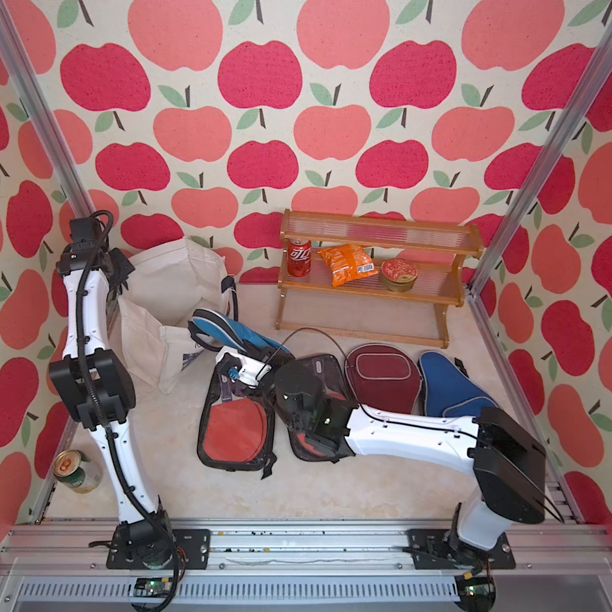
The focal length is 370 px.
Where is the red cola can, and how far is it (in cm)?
(299, 250), 96.4 cm
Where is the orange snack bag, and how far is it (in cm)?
(346, 263), 100.5 cm
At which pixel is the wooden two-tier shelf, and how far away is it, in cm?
(357, 257), 101.4 cm
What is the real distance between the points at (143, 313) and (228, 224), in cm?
39.5
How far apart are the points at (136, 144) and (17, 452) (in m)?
0.75
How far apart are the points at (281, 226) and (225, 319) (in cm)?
34.9
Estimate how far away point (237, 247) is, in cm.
116.2
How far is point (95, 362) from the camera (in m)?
0.56
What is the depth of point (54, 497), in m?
0.83
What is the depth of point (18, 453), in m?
0.79
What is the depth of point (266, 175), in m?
0.99
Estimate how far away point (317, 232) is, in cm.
113.1
